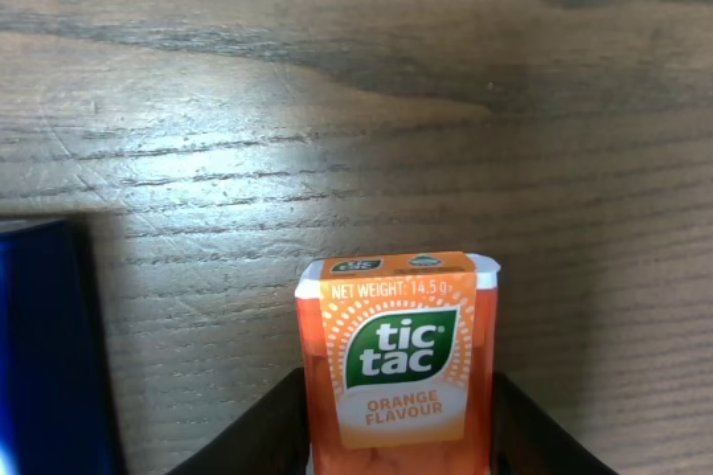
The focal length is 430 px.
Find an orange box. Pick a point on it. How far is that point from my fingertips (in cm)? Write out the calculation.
Where the fingertips would meet: pixel (391, 398), depth ~ 9.6 cm
Orange box: pixel (397, 310), depth ~ 7.6 cm
Ahead = object depth - fingertip depth = 7.6 - 9.6 = -2.0 cm
Right of the fingertips ~ 0.1 cm
Down from the fingertips ~ -2.3 cm
Straight-line distance = sqrt(ahead**2 + right**2 + down**2) = sqrt((-2.0)**2 + 0.1**2 + (-2.3)**2) = 3.0 cm
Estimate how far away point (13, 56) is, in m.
0.078
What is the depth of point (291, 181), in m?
0.089
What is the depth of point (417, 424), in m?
0.080
